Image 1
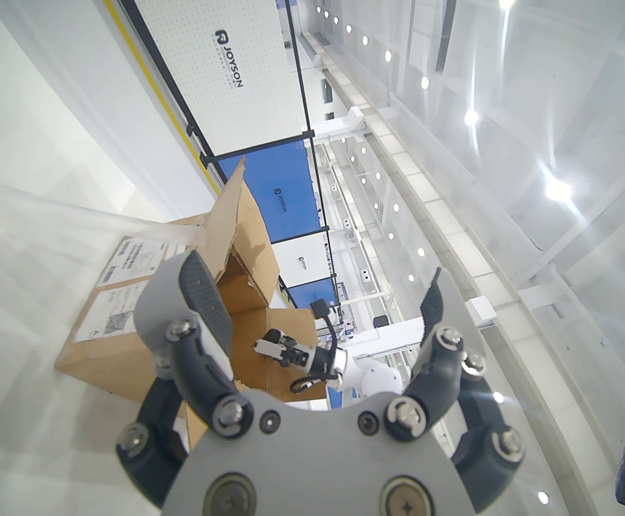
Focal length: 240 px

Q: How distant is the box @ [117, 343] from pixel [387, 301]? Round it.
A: They're about 6.6 m apart.
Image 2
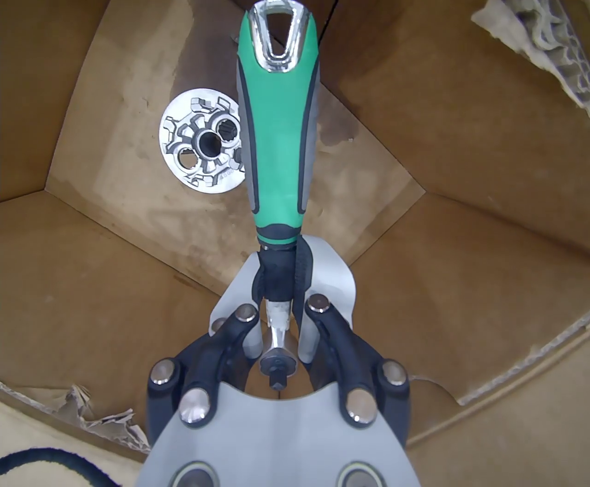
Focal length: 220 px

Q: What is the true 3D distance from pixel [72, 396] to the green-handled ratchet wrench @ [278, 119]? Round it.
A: My estimate is 0.2 m.
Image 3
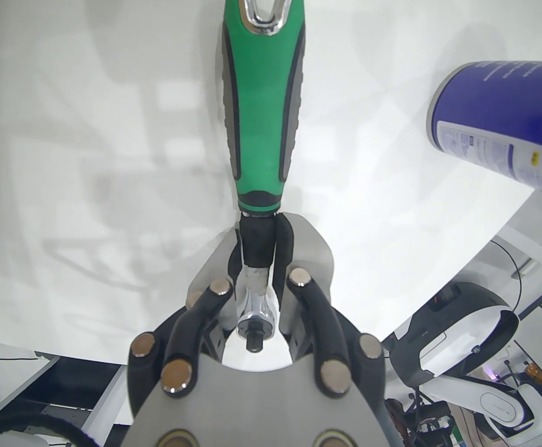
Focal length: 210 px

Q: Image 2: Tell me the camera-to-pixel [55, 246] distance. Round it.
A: Estimated at 0.2 m.
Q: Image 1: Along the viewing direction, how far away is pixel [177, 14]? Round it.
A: The depth is 1.5 m.
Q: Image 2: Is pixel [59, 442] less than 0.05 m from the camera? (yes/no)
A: no
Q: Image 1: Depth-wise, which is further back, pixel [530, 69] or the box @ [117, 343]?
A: My answer is pixel [530, 69].
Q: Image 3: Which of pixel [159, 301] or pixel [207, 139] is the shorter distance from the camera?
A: I'd say pixel [207, 139].
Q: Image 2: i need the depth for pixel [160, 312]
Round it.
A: 0.2 m.
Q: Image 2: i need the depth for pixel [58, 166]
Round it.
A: Roughly 0.2 m from the viewpoint.
